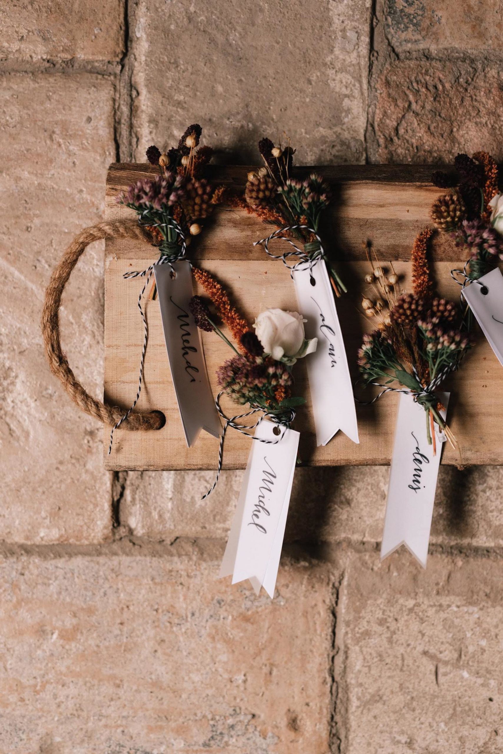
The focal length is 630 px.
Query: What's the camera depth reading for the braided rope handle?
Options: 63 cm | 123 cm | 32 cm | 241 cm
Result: 32 cm
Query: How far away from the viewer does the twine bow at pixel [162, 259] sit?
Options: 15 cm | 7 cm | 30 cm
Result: 30 cm
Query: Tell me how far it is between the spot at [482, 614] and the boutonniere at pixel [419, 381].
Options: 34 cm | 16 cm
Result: 16 cm
